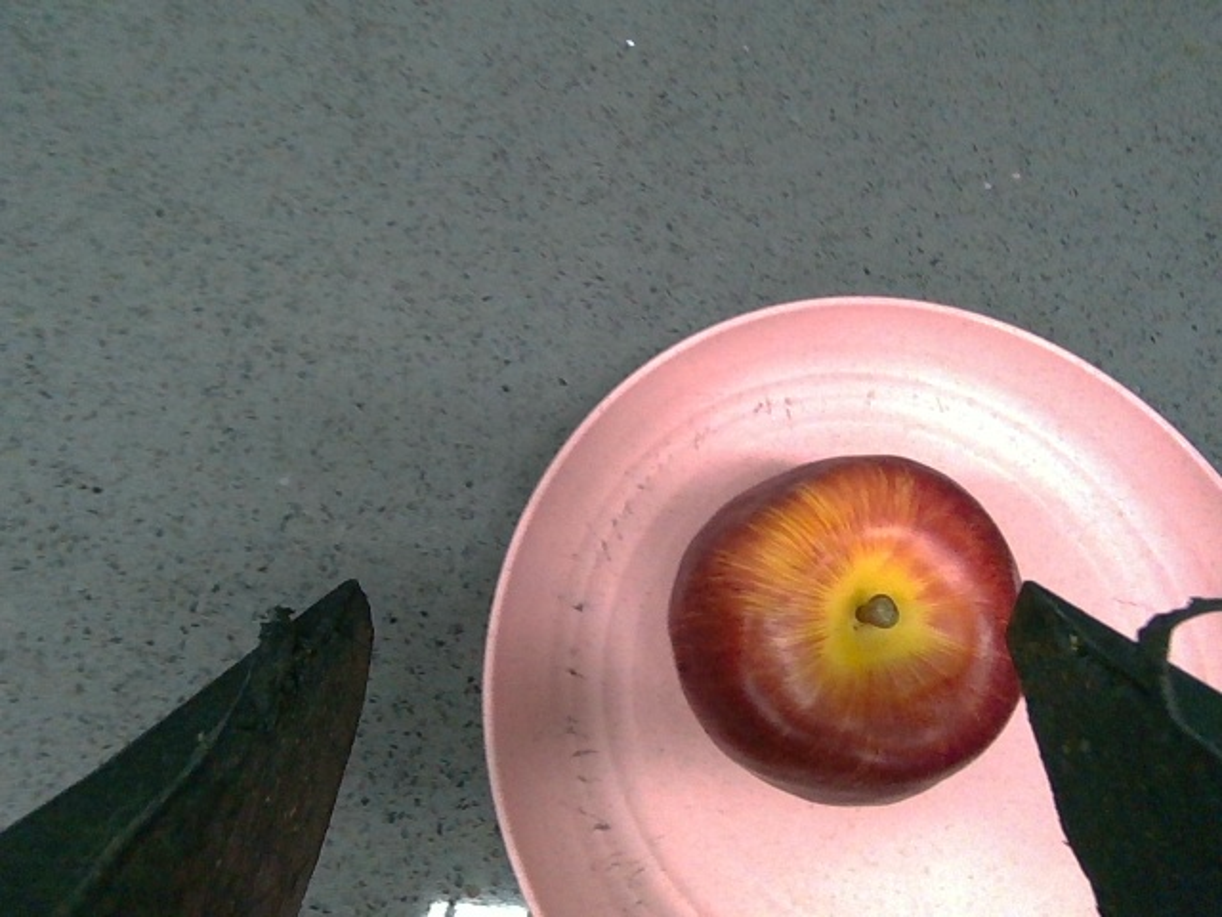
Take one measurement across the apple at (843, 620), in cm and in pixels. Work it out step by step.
Physical span ≈ 7.3 cm
Endpoints: (843, 457), (843, 803)
Span in pixels = 803 - 457 = 346 px
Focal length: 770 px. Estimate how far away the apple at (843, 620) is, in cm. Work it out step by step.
Depth = focal length × physical span / span in pixels = 770 × 7.3 / 346 = 16.2 cm
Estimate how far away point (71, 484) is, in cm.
22.8
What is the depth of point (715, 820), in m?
0.204
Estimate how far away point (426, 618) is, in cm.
22.2
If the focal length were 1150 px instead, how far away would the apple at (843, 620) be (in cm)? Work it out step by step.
Depth = focal length × physical span / span in pixels = 1150 × 7.3 / 346 = 24.3 cm
